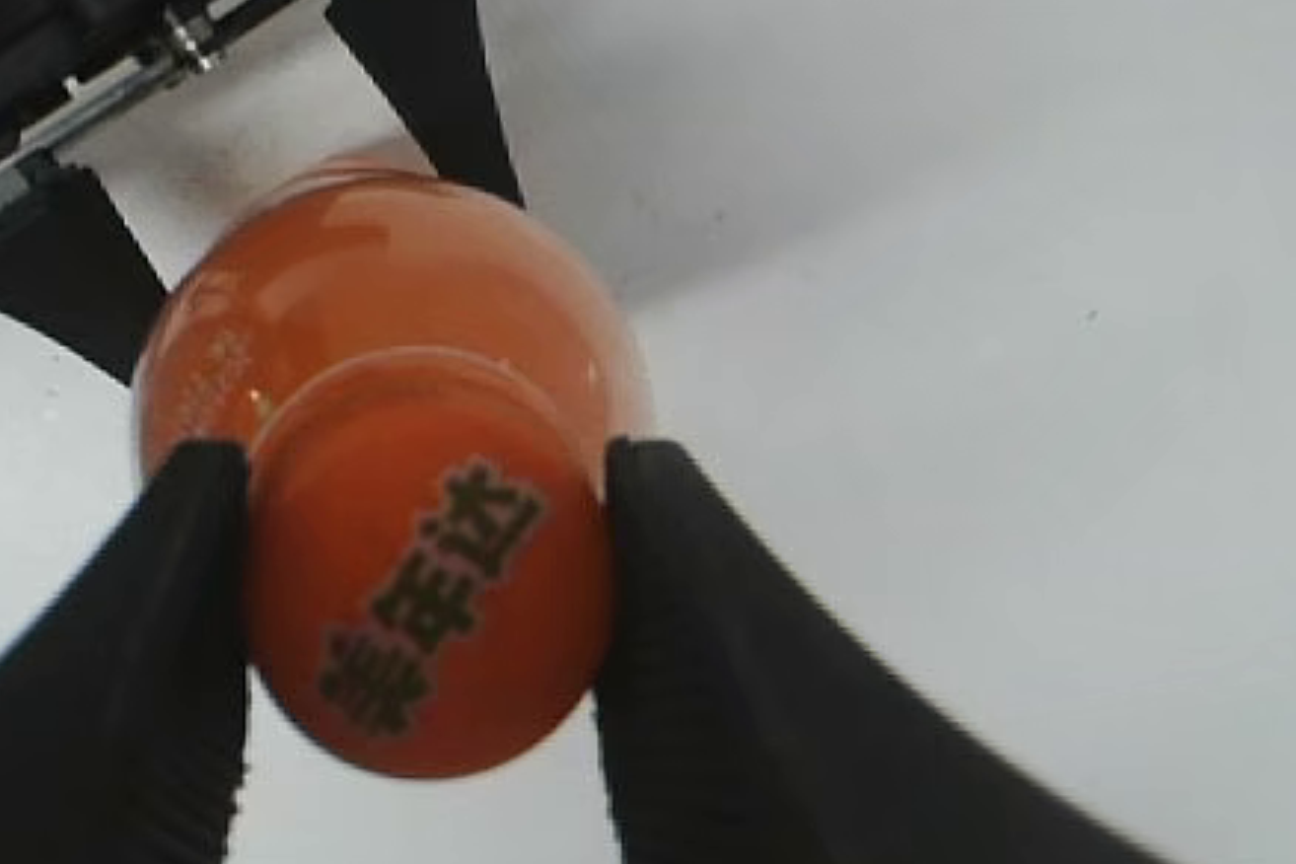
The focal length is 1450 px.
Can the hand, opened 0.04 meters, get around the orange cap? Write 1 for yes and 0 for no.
1
